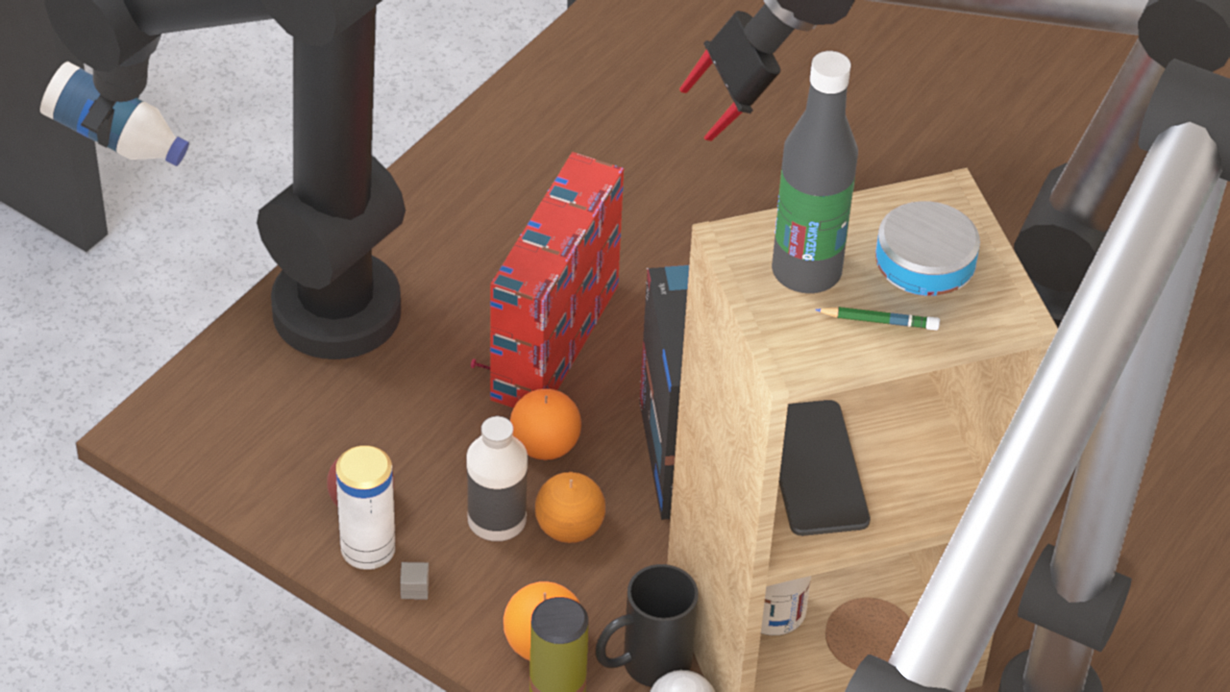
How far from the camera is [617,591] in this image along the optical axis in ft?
9.226

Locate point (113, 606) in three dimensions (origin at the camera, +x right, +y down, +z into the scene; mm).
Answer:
(-658, 343, 3768)

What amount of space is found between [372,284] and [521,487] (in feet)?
1.076

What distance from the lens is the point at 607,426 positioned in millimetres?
2954

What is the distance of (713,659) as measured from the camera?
2696 mm

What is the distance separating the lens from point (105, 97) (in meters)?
2.997

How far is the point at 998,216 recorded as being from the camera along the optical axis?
3.176 m

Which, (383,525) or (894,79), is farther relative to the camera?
(894,79)

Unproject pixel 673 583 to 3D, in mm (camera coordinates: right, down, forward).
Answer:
(55, 225, 2716)

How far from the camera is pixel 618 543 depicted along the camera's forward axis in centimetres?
285.2

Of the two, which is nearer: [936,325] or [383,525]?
[936,325]

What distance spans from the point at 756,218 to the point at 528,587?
19.00 inches

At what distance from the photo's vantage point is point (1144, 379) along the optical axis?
7.790 ft

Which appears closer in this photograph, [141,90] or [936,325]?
[936,325]

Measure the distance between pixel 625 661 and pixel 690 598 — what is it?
0.088 m

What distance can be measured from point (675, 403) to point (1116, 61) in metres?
0.898

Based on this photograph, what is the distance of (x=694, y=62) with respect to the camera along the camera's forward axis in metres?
3.328
